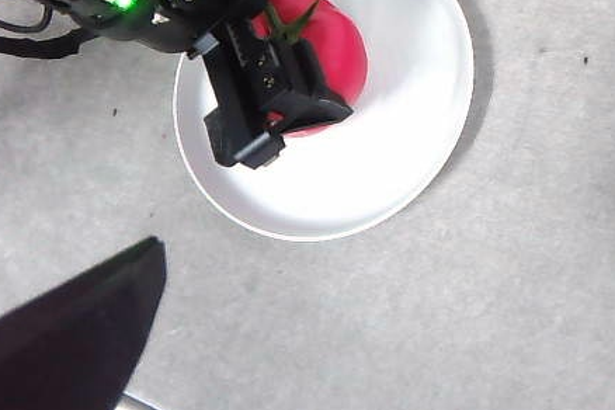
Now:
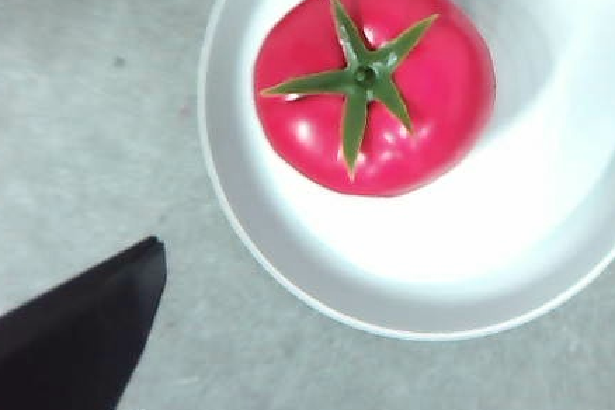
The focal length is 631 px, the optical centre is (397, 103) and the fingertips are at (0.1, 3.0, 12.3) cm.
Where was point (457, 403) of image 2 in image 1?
[372, 293]
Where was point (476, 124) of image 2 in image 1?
[350, 77]
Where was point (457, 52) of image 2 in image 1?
[336, 22]
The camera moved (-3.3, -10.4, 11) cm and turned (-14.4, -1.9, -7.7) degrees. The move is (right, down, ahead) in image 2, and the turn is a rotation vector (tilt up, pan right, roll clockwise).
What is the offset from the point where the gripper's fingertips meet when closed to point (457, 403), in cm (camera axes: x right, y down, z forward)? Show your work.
Match in image 1: (372, 293)
Lens distortion: small
Corrected for the turn = (372, 293) rotated by (14.4, 1.9, 7.7) degrees = (380, 126)
Parallax in y = 126 - 403 = -277 px
Pixels from centre = 126 - 103 = 23 px
Depth = (focal length * move down - pixels from centre * move ahead) / parallax = (631 * (-10.4) - 23 * 11) / (-277) = (-6562.4 - 253) / (-277) = -6815.4 / (-277) = 24.6 cm
Right of the camera = (x - centre x) * depth / focal length = (457 - 397) * 24.6 / 631 = 2.3 cm
Down from the camera = (y - centre y) * depth / focal length = (403 - 103) * 24.6 / 631 = 11.7 cm
From the fingertips = (right, down, depth) - fingertips = (2.3, 11.7, 24.6) - (0.1, 3.0, 12.3) = (2.2, 8.7, 12.3) cm
Would the fingertips close on that exact spot? no
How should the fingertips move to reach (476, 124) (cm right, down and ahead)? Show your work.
Match in image 1: (350, 77)
Lens distortion: small
Corrected for the turn = (350, 77) rotated by (14.4, 1.9, 7.7) degrees = (384, -91)
Parallax in y = -91 - 124 = -215 px
Pixels from centre = -91 - 103 = -194 px
Depth = (focal length * move down - pixels from centre * move ahead) / parallax = (631 * (-10.4) - (-194) * 11) / (-215) = (-6562.4 - (-2134)) / (-215) = -4428.4 / (-215) = 20.6 cm
Right of the camera = (x - centre x) * depth / focal length = (476 - 397) * 20.6 / 631 = 2.6 cm
Down from the camera = (y - centre y) * depth / focal length = (124 - 103) * 20.6 / 631 = 0.7 cm
From the fingertips = (right, down, depth) - fingertips = (2.6, 0.7, 20.6) - (0.1, 3.0, 12.3) = (2.5, -2.3, 8.3) cm
Would the fingertips close on that exact spot? no
